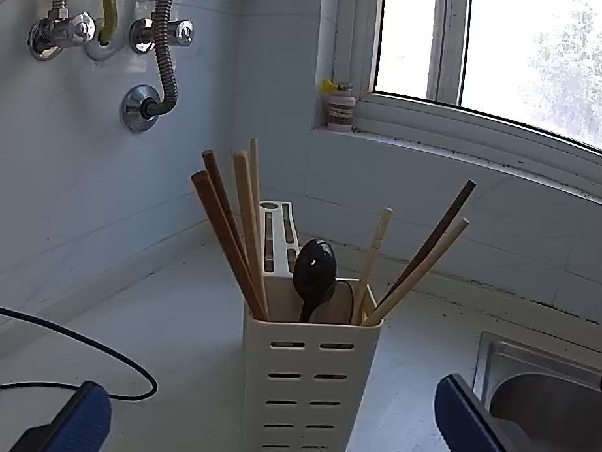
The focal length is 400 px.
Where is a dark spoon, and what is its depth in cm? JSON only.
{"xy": [314, 270], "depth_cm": 25.3}
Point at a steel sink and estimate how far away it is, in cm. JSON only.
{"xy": [541, 424], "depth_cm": 40.5}
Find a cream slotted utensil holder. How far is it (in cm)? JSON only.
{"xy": [309, 404], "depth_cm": 24.8}
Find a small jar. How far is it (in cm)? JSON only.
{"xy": [339, 113], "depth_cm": 59.7}
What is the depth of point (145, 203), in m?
0.550
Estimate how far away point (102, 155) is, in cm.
45.4
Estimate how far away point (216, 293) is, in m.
0.558
